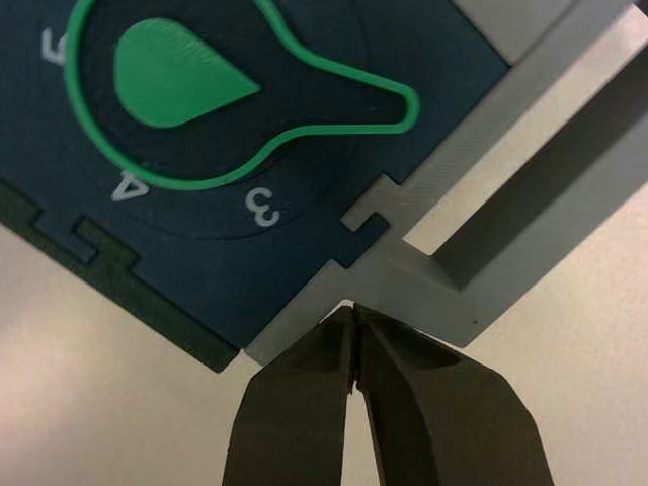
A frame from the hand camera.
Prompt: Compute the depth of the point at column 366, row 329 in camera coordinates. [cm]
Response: Maybe 11.6 centimeters.

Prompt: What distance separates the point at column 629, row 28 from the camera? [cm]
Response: The camera is 18.2 centimeters from the point at column 629, row 28.

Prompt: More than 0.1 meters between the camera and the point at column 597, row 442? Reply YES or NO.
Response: YES.

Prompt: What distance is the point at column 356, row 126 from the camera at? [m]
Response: The camera is 0.103 meters from the point at column 356, row 126.

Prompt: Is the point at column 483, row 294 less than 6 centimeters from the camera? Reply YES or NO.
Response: NO.

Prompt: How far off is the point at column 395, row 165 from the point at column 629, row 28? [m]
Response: 0.155 meters

